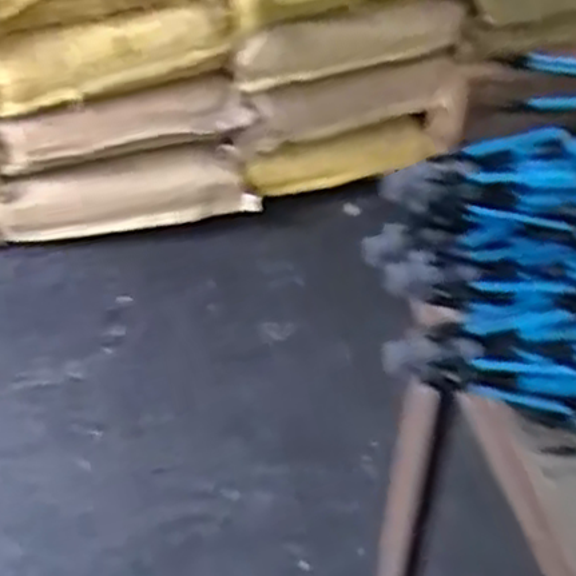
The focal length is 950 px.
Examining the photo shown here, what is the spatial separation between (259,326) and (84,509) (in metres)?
0.371

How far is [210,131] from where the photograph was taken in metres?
1.482

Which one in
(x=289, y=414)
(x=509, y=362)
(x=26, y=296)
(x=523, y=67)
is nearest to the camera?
(x=509, y=362)

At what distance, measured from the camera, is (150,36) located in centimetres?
135.9

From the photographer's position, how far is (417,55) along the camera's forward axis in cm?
148.3

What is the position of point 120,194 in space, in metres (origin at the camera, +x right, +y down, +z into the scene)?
(-0.268, -0.151, 1.511)

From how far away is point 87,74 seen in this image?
4.515ft

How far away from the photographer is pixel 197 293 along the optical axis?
1452 millimetres

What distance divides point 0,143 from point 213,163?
1.087 feet

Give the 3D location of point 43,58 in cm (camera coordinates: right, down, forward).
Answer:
(-35.6, -33.4, 134.9)

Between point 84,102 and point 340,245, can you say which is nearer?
point 84,102

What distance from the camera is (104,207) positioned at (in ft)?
4.971

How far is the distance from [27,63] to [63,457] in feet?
1.832

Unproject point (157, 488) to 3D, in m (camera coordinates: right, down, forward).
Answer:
(-0.169, 0.256, 1.250)

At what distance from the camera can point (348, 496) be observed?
1.284 metres

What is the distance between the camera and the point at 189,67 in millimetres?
1406

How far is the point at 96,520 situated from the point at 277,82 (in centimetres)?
69.6

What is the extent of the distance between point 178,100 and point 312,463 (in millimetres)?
575

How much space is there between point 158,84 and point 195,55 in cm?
7.3

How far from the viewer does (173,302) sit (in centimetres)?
144.9

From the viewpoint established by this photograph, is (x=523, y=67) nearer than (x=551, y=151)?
No

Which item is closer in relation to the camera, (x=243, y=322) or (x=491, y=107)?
(x=491, y=107)

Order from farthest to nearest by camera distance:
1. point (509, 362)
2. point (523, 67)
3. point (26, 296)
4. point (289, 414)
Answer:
point (26, 296) → point (289, 414) → point (523, 67) → point (509, 362)
